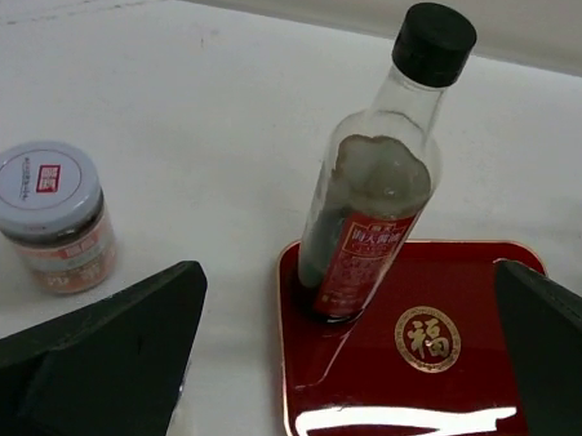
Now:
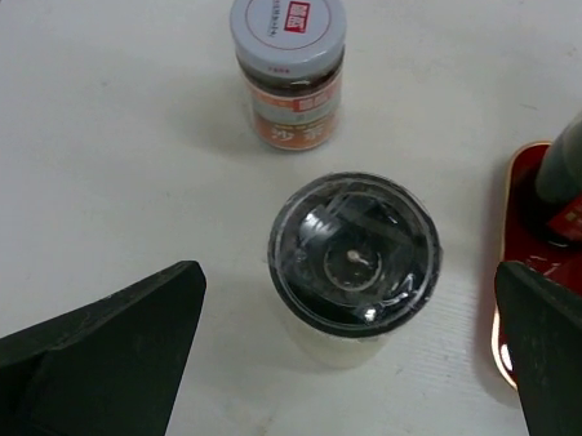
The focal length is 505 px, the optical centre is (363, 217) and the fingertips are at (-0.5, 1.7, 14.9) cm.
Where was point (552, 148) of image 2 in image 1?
[301, 246]
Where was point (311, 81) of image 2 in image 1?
[75, 230]
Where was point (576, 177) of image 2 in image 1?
[317, 266]
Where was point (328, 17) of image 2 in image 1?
[79, 174]
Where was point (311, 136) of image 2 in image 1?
[89, 275]
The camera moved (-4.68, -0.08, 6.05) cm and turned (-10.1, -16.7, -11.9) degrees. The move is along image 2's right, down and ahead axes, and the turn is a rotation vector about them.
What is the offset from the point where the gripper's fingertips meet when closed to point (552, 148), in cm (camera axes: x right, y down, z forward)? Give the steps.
In image 1: (301, 246)
Lens distortion: small
With the camera's turn undone = (301, 246) rotated by (10.1, 16.7, 11.9) degrees = (453, 158)
Disparity in x = 453 − 552 = -99 px
Pixels from centre = 453 − 363 = 90 px
Depth = (focal length × move right − pixels from centre × move ahead) / disparity = (505 × (-4.68) − 90 × 6.05) / (-99) = (-2363.4 − 544.5) / (-99) = -2907.9 / (-99) = 29.4 cm
Right of the camera = (x − centre x) × depth / focal length = (552 − 363) × 29.4 / 505 = 11.0 cm
Down from the camera = (y − centre y) × depth / focal length = (148 − 217) × 29.4 / 505 = -4.0 cm
Offset = (right, down, depth) − fingertips = (11.0, -4.0, 29.4) − (-0.5, 1.7, 14.9) = (11.5, -5.7, 14.5) cm
Between the fingers? no
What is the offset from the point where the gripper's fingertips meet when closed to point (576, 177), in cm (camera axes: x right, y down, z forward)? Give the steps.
In image 1: (317, 266)
Lens distortion: small
With the camera's turn undone = (317, 266) rotated by (10.1, 16.7, 11.9) degrees = (465, 182)
Disparity in x = 465 − 576 = -111 px
Pixels from centre = 465 − 363 = 102 px
Depth = (focal length × move right − pixels from centre × move ahead) / disparity = (505 × (-4.68) − 102 × 6.05) / (-111) = (-2363.4 − 617.1) / (-111) = -2980.5 / (-111) = 26.9 cm
Right of the camera = (x − centre x) × depth / focal length = (576 − 363) × 26.9 / 505 = 11.3 cm
Down from the camera = (y − centre y) × depth / focal length = (177 − 217) × 26.9 / 505 = -2.1 cm
Offset = (right, down, depth) − fingertips = (11.3, -2.1, 26.9) − (-0.5, 1.7, 14.9) = (11.8, -3.8, 12.0) cm
Between the fingers? no
